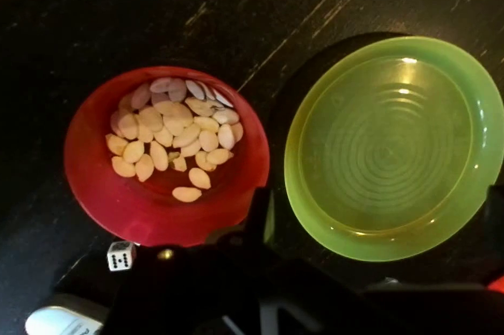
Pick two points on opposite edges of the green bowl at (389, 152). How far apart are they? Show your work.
True size ~ 18.9 cm
Opposite edges: (334, 252), (453, 45)
Apparent size = sqrt((453 - 334)**2 + (252 - 45)**2) = 239 px
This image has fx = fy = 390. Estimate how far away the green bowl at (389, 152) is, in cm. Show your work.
Depth = focal length * true size / apparent size = 390 * 18.9 / 239 = 30.8 cm
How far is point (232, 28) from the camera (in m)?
0.27
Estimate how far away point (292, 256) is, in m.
0.34
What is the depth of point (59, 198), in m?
0.28
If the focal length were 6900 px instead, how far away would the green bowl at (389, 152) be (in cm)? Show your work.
Depth = focal length * true size / apparent size = 6900 * 18.9 / 239 = 545.6 cm
